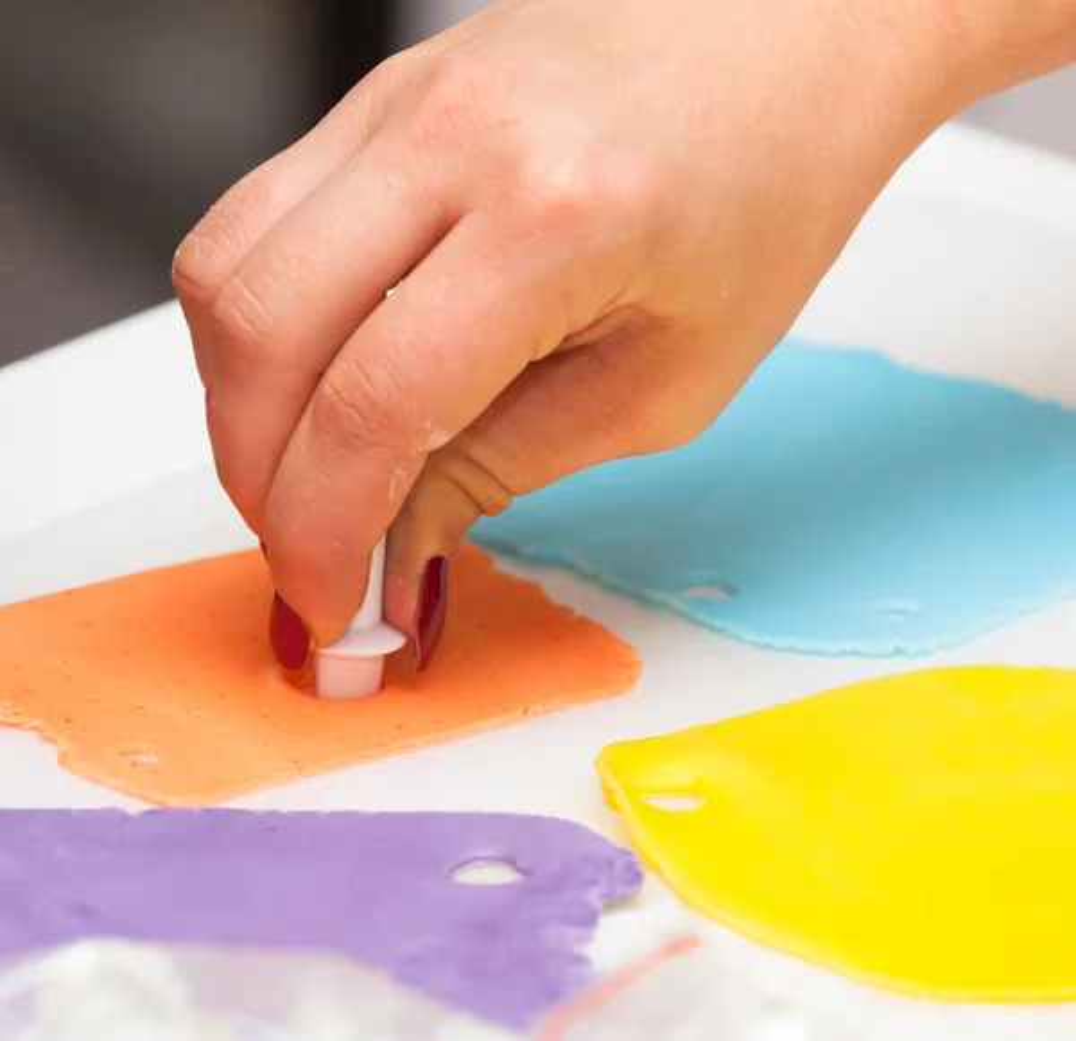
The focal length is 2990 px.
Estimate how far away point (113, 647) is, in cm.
54.5
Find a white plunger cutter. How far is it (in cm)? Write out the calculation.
Location: (359, 645)
Endpoints: (339, 697), (384, 541)
Span in pixels = √((384 - 339)² + (697 - 541)²) = 162 px
Real span ≈ 2.9 cm
Depth = focal length · real span / span in pixels = 2990 · 2.9 / 162 = 53.5 cm
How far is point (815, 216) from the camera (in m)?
0.534
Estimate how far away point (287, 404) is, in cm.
50.9
